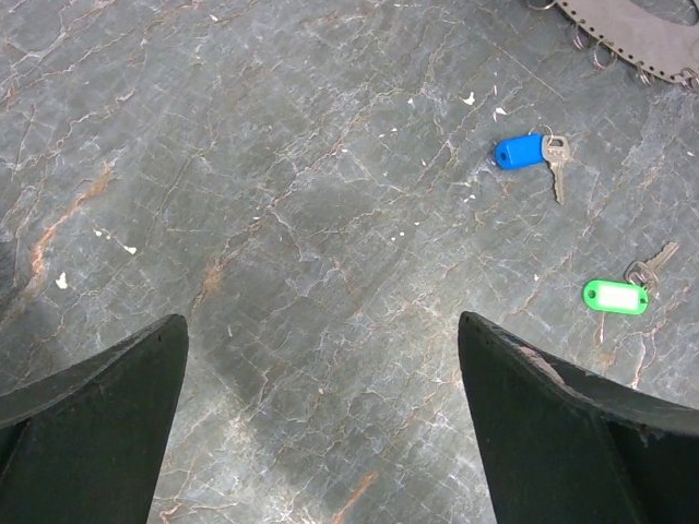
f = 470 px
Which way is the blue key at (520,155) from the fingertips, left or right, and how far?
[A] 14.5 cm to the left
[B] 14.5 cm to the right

B

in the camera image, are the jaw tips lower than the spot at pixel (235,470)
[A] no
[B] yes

A

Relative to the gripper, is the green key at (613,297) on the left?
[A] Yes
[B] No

B

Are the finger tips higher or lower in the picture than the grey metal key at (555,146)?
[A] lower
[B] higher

A

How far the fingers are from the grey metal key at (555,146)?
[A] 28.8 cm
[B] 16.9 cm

A

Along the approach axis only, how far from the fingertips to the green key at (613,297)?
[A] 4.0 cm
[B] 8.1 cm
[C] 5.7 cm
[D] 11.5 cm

D

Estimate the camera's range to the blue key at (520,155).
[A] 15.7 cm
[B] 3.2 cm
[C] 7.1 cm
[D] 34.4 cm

D

